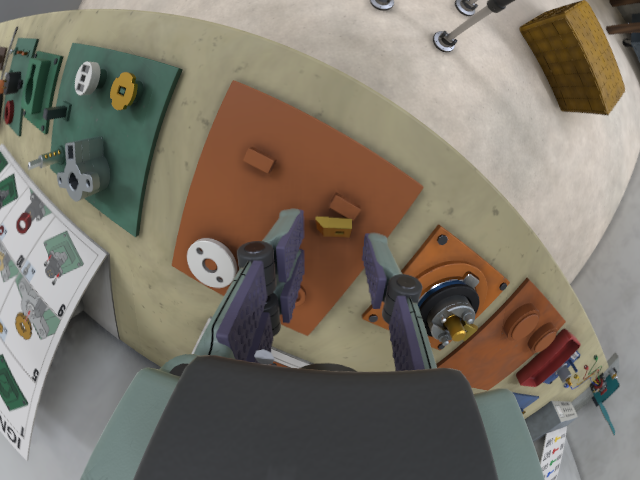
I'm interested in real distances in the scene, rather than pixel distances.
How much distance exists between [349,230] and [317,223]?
0.80 inches

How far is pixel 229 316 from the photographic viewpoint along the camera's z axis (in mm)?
60

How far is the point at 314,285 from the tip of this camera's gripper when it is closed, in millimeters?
56

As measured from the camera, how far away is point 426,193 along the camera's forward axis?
150 mm

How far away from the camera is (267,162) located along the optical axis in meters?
0.136

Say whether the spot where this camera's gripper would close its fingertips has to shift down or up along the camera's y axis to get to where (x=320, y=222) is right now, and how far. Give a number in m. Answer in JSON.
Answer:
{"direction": "up", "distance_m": 0.021}

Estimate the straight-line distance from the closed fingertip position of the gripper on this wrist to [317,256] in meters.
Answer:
0.039

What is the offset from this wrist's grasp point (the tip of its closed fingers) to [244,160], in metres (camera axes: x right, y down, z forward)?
(-0.053, -0.059, 0.003)

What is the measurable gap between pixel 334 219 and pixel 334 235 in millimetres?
13

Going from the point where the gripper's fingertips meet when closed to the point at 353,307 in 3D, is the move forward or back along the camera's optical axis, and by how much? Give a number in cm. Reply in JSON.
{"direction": "forward", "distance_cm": 6.5}

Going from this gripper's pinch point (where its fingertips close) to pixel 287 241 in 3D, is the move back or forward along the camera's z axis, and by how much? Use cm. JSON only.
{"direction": "back", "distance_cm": 2.9}

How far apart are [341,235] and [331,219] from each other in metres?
0.014

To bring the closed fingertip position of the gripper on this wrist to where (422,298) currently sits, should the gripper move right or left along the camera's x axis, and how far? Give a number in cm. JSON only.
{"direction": "right", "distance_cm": 7.2}

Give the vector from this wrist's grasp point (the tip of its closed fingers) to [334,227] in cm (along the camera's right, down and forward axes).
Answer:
(0.2, -1.8, 1.2)

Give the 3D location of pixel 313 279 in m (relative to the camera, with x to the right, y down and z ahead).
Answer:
(-0.005, 0.030, 0.180)

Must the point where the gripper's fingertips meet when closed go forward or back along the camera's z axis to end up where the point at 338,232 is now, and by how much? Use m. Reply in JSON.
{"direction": "forward", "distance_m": 0.021}

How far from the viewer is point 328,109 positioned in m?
0.132

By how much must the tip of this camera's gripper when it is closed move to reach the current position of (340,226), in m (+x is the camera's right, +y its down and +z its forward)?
(0.005, -0.019, 0.012)

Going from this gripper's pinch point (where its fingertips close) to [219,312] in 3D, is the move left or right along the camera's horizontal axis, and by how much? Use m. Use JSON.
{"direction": "left", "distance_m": 0.035}

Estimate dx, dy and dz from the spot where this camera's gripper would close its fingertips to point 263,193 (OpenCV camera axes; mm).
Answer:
(-44, -41, 20)
